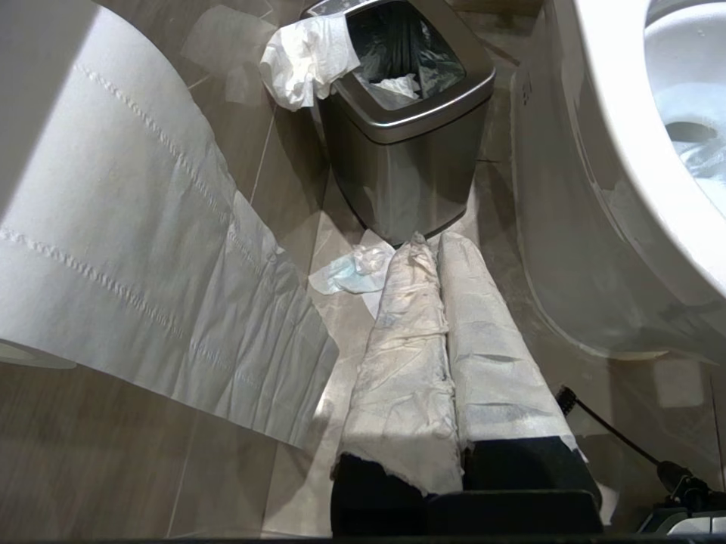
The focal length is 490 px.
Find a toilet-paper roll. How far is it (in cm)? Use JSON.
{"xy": [93, 255], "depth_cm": 14.0}
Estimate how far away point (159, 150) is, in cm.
16.5
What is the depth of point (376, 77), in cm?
70.3
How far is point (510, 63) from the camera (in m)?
0.978
